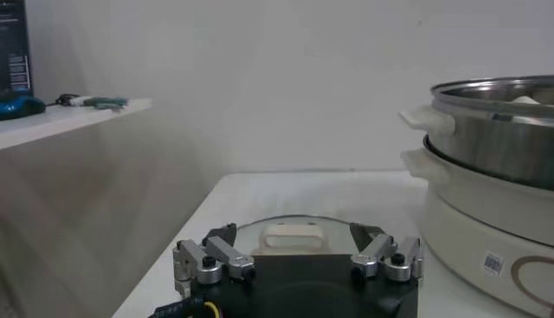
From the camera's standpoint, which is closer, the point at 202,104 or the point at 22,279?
the point at 202,104

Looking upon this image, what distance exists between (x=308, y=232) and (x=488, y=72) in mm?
541

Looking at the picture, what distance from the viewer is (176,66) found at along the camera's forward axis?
66.2 centimetres

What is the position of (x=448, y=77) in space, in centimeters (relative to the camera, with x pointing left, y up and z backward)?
(-35.9, 17.9, -59.8)

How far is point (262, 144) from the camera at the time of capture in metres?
0.70

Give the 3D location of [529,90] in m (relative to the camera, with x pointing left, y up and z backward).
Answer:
(-0.378, 0.108, -0.426)

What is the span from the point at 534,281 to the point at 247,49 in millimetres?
602

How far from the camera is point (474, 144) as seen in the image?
290mm

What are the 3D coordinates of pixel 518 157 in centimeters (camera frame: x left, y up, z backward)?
(-21.6, 0.4, -25.5)

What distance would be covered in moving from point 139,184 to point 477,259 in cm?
75.8

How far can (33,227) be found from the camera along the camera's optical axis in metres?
0.86

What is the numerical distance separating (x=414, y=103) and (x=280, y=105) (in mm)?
297

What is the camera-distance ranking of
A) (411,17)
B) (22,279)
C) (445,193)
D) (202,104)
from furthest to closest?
(22,279) → (202,104) → (411,17) → (445,193)

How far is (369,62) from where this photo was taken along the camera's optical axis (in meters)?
0.61

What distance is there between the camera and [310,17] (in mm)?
594

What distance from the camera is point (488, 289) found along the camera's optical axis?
0.31 meters

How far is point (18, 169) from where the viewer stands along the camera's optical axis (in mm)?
796

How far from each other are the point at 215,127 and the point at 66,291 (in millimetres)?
785

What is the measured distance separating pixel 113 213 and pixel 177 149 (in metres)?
0.29

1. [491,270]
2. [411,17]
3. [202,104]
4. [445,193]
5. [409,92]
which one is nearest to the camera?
[491,270]

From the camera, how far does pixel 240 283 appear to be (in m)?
0.15

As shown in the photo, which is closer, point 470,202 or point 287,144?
point 470,202

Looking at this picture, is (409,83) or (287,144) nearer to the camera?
(409,83)
